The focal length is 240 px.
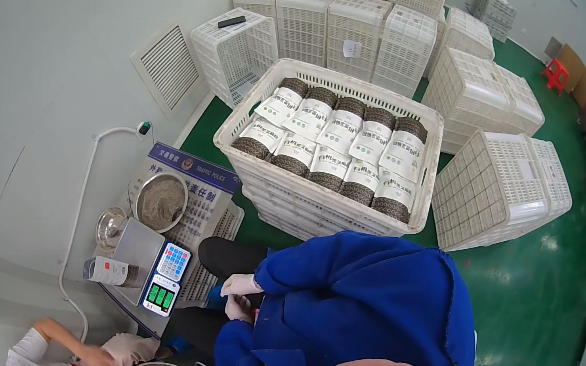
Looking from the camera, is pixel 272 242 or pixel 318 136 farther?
pixel 272 242

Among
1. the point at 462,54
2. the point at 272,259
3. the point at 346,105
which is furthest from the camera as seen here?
the point at 462,54

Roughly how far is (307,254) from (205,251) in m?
0.40

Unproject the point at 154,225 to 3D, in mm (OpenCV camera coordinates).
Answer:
(-555, 173, 854)

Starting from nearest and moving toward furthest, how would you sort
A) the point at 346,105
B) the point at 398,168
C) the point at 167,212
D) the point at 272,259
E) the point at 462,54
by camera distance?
1. the point at 272,259
2. the point at 398,168
3. the point at 346,105
4. the point at 167,212
5. the point at 462,54

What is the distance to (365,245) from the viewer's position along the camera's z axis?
1.119ft

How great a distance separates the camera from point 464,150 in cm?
92.8

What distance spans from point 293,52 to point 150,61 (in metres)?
1.11

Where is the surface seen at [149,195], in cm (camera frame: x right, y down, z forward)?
(-60.3, 5.6, 89.8)

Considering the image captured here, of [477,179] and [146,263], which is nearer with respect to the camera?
[146,263]

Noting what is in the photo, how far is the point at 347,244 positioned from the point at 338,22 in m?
1.53

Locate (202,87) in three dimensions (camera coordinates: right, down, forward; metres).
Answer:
(-0.648, -0.698, 1.583)

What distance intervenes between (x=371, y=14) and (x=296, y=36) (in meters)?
0.59

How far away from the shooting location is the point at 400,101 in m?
0.71

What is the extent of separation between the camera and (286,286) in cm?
50.5

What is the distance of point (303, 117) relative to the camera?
31.57 inches

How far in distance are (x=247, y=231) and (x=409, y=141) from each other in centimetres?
89.6

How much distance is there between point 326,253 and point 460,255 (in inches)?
44.77

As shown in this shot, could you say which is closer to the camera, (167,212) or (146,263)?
(146,263)

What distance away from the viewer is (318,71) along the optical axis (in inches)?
30.80

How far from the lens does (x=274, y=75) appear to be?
0.79 m

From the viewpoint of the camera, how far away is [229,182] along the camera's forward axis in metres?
0.99

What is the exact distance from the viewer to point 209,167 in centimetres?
102.6
